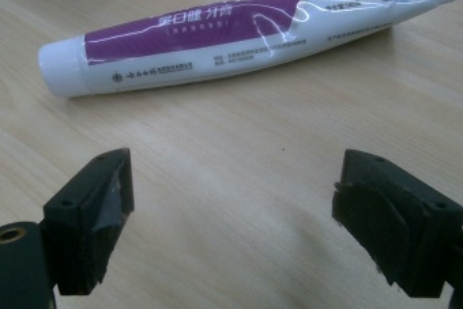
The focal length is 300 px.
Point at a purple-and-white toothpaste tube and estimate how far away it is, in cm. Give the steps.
Position in the image: (226, 40)
Edges: (241, 0), (254, 70)
Size in the image = √((254 - 241)² + (70 - 0)²) = 71 px
Physical size ≈ 3.4 cm
Distance from the camera = focal length × physical size / size in the image = 300 × 3.4 / 71 = 14.4 cm
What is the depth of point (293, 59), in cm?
15.1
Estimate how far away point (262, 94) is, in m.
0.15
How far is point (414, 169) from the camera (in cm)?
13.0
